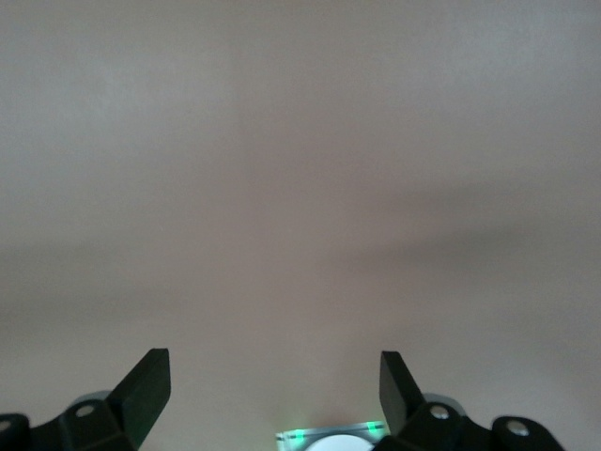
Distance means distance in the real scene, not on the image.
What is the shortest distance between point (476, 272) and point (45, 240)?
0.676 meters

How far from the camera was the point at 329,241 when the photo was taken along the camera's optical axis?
1.844 ft

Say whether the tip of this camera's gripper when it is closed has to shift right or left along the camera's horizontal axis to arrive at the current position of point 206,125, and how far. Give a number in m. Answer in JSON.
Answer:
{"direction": "left", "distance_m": 0.125}

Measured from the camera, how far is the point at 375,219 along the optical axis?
55.5 cm

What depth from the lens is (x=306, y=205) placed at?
0.546 m

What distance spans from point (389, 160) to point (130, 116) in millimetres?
373

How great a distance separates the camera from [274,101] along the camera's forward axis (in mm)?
505

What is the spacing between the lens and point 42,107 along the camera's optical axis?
0.497 meters

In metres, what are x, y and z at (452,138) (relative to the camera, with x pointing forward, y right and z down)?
(0.525, 0.217, -0.128)

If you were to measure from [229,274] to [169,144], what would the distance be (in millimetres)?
215

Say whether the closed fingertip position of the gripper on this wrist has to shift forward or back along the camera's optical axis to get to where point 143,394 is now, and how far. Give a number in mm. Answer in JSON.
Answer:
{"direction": "back", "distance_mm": 39}

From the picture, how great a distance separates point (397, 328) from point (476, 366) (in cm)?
16.6

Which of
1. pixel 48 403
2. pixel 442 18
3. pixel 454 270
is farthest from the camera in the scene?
pixel 48 403

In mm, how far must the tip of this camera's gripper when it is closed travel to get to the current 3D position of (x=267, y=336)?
460

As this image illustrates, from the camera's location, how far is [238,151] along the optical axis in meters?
0.522

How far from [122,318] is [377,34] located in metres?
0.575

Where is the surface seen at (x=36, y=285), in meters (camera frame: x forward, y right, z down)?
(0.568, -0.421, 0.092)

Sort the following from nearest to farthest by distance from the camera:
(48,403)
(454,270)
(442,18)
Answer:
(442,18) → (454,270) → (48,403)

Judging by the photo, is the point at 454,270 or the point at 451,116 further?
the point at 454,270

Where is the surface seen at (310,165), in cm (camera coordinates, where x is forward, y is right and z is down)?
(53.1, 1.1, -8.9)

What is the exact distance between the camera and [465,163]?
536 mm

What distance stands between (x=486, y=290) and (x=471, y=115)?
0.282 m

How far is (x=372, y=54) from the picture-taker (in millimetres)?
492

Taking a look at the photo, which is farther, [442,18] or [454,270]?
[454,270]

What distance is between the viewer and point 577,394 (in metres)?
0.654

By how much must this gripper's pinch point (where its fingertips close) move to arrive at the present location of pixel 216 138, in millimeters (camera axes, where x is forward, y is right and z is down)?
(352, -112, -185)

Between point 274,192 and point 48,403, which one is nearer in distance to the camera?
point 274,192
